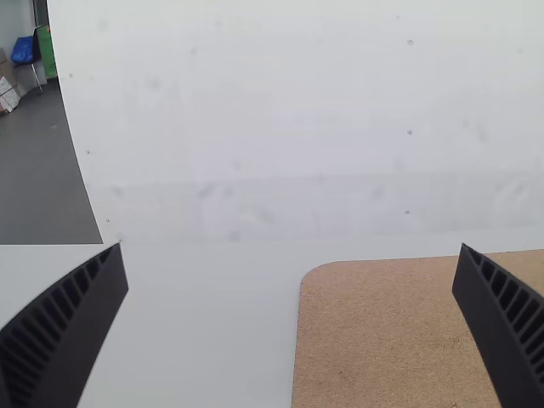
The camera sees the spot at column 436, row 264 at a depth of 44.4 centimetres.
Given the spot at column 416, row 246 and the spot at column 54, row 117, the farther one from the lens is the spot at column 54, row 117.
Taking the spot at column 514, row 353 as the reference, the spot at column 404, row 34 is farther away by 53.6 centimetres.
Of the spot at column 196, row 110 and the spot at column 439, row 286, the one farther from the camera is the spot at column 196, row 110.
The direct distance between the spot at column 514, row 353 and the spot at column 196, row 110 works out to 68.1 centimetres.
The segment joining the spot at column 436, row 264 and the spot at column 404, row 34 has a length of 36.3 centimetres.
